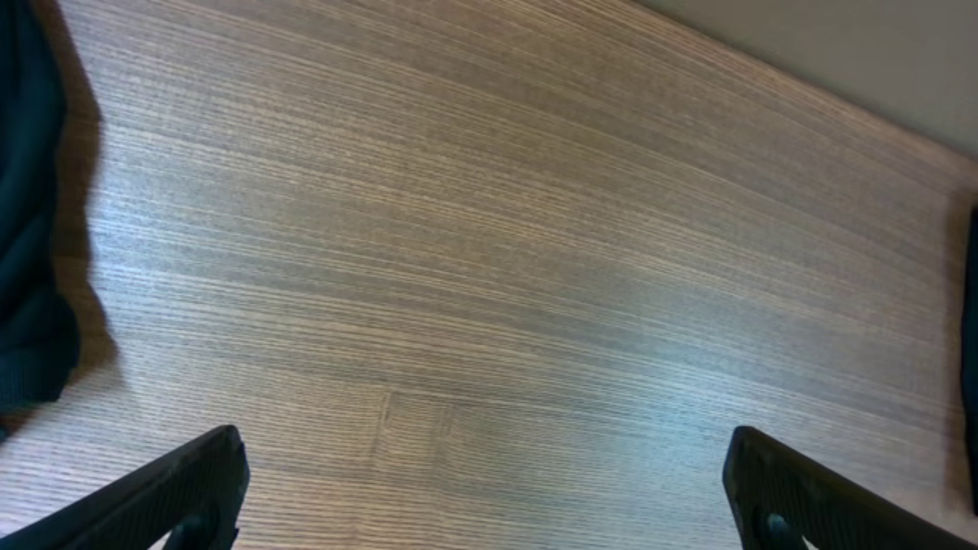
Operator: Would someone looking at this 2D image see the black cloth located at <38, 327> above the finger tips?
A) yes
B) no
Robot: A
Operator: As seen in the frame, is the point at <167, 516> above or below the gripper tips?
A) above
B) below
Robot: B
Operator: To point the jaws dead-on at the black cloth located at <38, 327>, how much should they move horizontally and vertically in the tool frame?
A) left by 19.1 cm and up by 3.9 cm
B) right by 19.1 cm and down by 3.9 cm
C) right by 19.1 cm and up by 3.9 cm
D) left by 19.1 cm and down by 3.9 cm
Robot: D
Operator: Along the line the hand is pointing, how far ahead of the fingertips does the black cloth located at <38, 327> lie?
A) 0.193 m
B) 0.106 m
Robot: B
